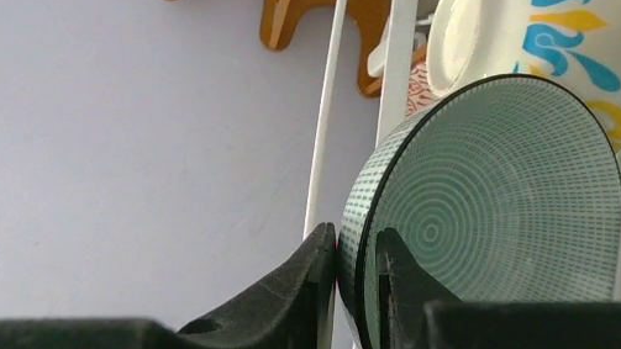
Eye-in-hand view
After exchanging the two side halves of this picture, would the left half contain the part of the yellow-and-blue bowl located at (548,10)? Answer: yes
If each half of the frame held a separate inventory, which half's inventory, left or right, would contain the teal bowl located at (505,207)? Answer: right
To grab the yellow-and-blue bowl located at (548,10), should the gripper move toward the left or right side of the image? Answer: right
